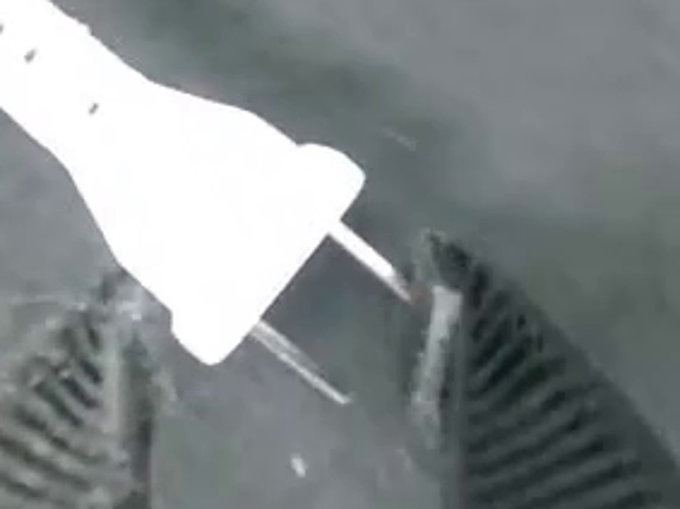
> What depth does the camera see the spot at column 68, row 133 at?
1) 0.055 m
2) 0.114 m
3) 0.236 m
2
> Would you say the spot at column 534, row 356 lies more than 0.05 m from where the camera is?
1) Yes
2) No
1
> Is the distance from the camera to the spot at column 527, row 382 smaller than the distance from the camera to the spot at column 645, row 375?
1) Yes
2) No
1
> I'd like the distance from the camera to the spot at column 568, row 181.
1) 0.125 m
2) 0.272 m
1
